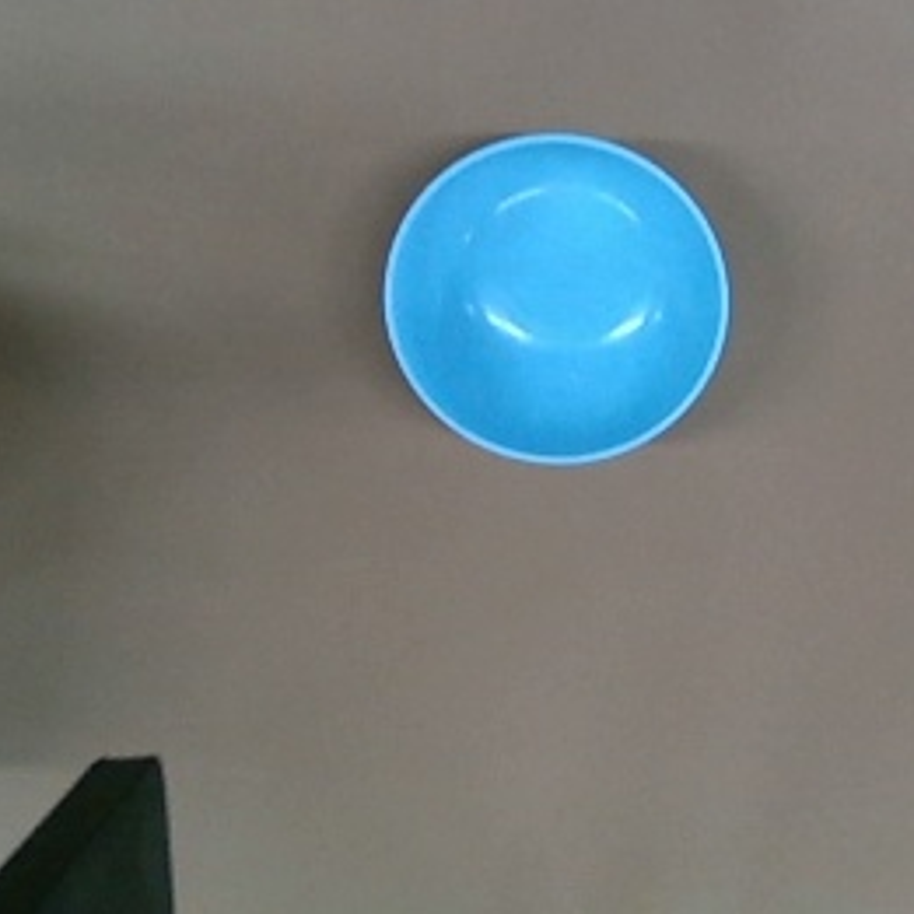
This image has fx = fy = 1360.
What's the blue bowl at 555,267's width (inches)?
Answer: 5.3
